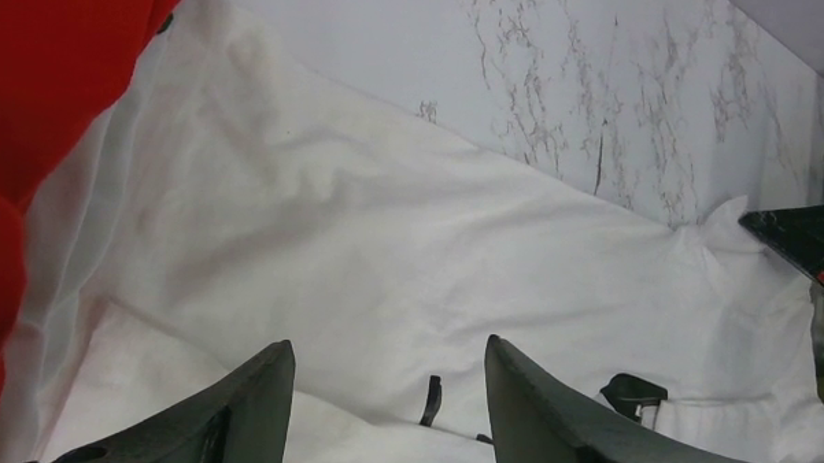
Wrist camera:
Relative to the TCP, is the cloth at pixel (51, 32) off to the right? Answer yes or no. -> no
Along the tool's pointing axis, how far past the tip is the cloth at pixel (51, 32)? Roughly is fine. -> The approach depth from the fingertips to the cloth at pixel (51, 32) is about 23 millimeters.
